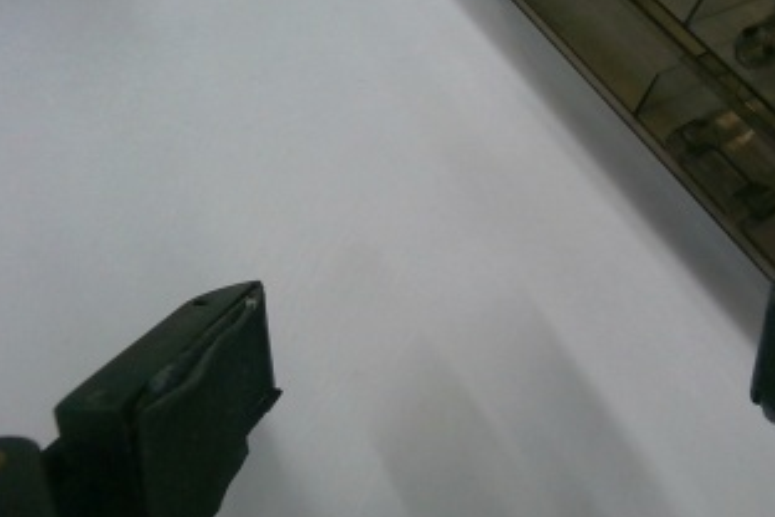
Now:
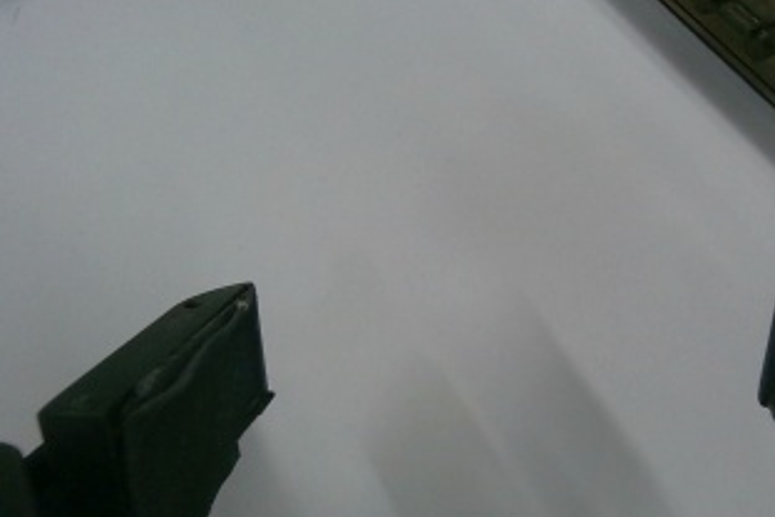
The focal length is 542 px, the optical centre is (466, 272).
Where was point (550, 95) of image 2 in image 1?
[491, 266]
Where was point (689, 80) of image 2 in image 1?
[662, 237]
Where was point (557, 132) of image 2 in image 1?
[497, 320]
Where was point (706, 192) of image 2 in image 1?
[678, 399]
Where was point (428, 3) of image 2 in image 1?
[350, 140]
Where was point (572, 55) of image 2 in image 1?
[522, 208]
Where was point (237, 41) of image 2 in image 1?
[109, 201]
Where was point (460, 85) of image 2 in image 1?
[381, 257]
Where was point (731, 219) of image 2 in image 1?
[708, 438]
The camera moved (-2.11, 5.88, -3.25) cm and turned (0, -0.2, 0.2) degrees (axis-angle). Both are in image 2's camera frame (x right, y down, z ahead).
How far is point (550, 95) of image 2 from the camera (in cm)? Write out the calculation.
Same point in image 1: (491, 266)
Lens distortion: small
With the camera's turn undone = (491, 266) rotated by (0, 0.2, -0.2) degrees = (493, 266)
Shift in y = 266 - 95 = 171 px
Pixels from centre = 266 - 272 = -6 px
Depth = (focal length * move down - pixels from centre * move ahead) / shift = (542 * 5.88 - (-6) * (-3.25)) / 171 = (3186.96 - 19.5) / 171 = 3167.46 / 171 = 18.5 cm
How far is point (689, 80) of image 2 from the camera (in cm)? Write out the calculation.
Same point in image 1: (662, 237)
Lens distortion: small
With the camera's turn undone = (662, 237) rotated by (0, 0.2, -0.2) degrees = (664, 236)
Shift in y = 236 - 80 = 156 px
Pixels from centre = 236 - 272 = -36 px
Depth = (focal length * move down - pixels from centre * move ahead) / shift = (542 * 5.88 - (-36) * (-3.25)) / 156 = (3186.96 - 117) / 156 = 3069.96 / 156 = 19.7 cm
